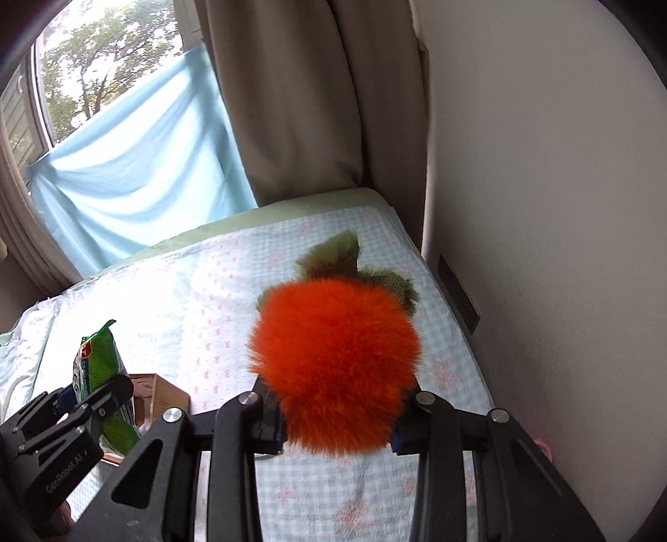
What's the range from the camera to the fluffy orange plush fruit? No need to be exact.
about 3 inches

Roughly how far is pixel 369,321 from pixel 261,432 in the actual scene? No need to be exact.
about 2 inches

